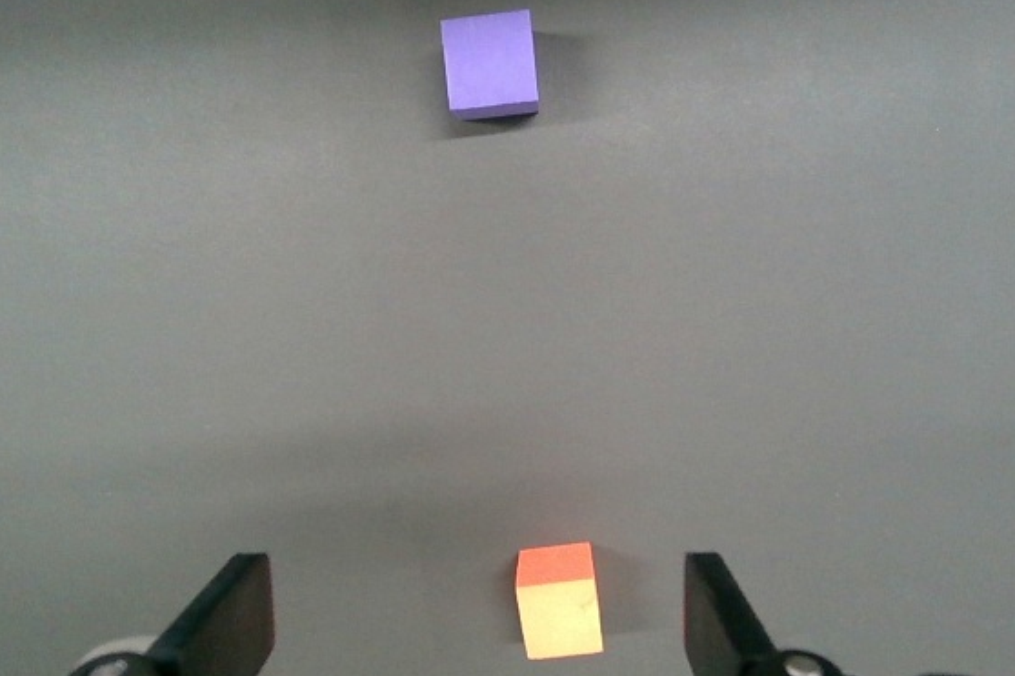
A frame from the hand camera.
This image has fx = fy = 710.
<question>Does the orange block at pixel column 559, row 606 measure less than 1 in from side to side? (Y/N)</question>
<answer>N</answer>
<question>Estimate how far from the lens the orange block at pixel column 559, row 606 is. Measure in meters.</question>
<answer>0.541 m</answer>
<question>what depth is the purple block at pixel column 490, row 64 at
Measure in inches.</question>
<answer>18.9 in</answer>
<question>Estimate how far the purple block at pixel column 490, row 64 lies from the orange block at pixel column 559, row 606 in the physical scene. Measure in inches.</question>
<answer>15.9 in</answer>
